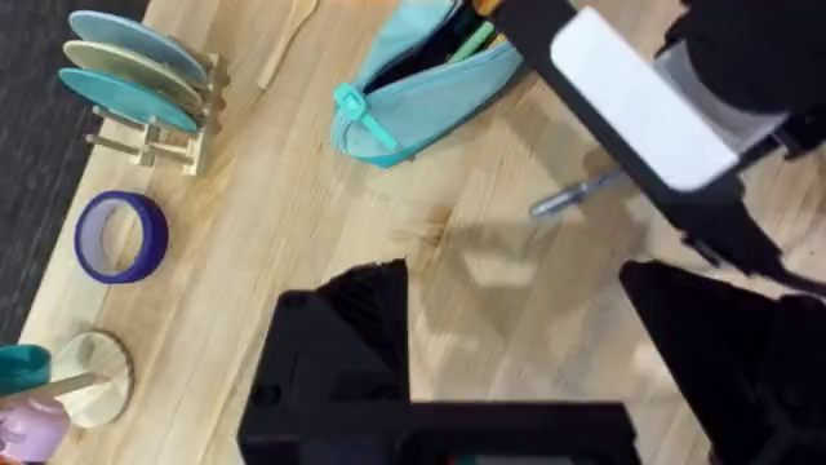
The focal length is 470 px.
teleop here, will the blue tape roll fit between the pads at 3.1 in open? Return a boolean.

False

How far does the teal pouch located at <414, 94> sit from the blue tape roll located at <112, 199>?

13.7 in

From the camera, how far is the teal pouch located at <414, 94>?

13.9 in

